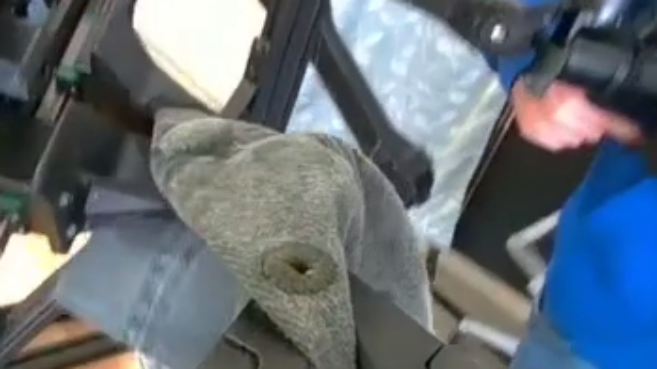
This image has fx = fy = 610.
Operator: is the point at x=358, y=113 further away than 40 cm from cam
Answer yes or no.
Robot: Yes
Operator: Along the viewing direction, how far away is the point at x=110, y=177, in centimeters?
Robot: 18
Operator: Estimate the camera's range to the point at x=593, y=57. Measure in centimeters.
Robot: 54
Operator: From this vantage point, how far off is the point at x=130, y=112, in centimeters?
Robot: 19
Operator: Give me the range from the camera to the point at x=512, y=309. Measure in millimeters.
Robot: 2293
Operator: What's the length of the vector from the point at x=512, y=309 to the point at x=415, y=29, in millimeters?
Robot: 1124
